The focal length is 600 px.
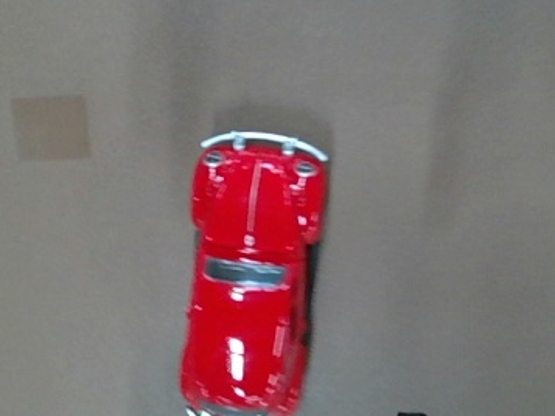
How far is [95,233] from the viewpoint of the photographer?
8.80 inches

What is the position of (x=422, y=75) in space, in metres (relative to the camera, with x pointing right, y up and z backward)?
(0.048, 0.044, -0.200)

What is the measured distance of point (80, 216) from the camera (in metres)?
0.223

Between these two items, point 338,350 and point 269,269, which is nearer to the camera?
point 269,269

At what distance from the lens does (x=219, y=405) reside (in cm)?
20.7

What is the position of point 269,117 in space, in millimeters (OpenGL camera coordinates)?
(-3, 31, -207)

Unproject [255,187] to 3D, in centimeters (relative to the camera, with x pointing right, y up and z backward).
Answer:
(-0.7, 0.7, -19.6)

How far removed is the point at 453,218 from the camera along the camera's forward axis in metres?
0.210

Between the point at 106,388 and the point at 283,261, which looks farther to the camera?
the point at 106,388

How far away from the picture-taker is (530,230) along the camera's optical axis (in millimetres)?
209

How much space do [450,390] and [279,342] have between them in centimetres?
7.1

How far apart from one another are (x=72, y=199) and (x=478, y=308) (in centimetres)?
15.3

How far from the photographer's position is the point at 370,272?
0.711 feet

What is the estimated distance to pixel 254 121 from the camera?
208 mm

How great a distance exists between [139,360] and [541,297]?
15.1 cm

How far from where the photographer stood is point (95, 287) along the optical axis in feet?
0.750

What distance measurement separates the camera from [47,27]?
20.7 cm

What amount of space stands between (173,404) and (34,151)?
112 mm

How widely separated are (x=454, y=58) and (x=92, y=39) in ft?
0.404

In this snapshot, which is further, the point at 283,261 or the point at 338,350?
the point at 338,350

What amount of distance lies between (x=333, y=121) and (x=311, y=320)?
0.240 ft
